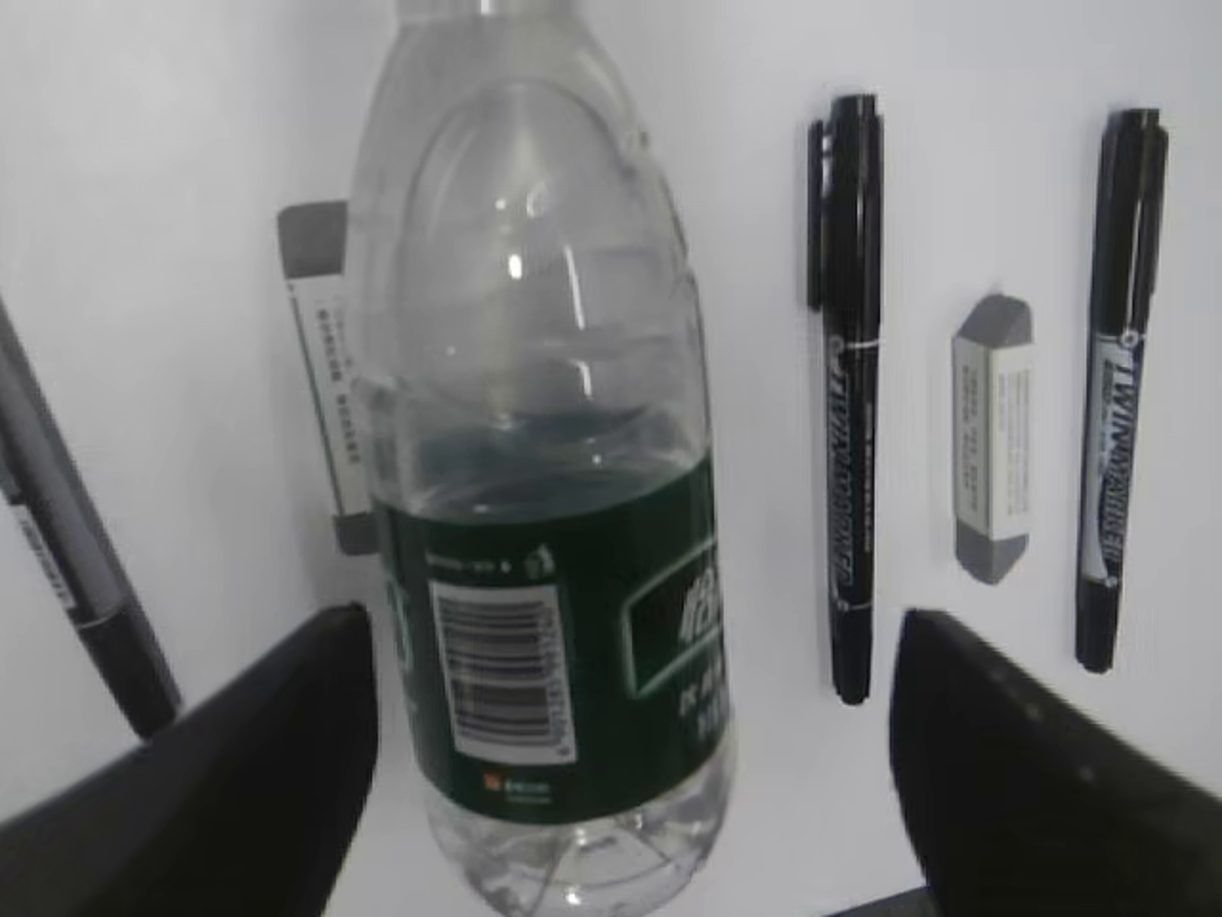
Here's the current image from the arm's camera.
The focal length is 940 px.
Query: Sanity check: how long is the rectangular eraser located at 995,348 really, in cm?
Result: About 6.7 centimetres.
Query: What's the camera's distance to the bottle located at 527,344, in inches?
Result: About 5.7 inches.
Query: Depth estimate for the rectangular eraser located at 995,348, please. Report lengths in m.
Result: About 0.206 metres.
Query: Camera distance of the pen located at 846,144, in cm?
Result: About 18.8 centimetres.
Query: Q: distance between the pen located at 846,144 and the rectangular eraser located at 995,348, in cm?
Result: About 5.7 centimetres.
